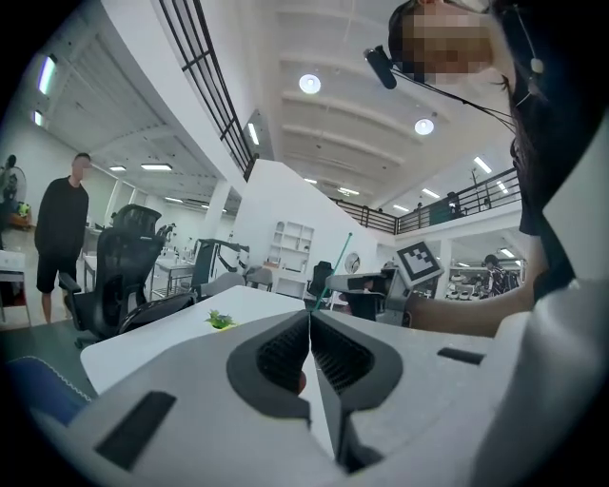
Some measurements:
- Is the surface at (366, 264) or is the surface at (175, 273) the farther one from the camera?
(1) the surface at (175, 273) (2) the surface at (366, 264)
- (2) the surface at (366, 264)
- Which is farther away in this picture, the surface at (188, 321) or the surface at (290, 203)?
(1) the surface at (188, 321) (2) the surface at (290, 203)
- (2) the surface at (290, 203)
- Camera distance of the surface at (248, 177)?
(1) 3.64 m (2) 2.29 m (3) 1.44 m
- (1) 3.64 m
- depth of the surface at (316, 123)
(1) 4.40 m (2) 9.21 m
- (1) 4.40 m
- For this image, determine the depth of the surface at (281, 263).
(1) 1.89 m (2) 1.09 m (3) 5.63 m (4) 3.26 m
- (4) 3.26 m
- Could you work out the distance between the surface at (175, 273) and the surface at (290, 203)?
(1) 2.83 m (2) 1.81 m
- (1) 2.83 m
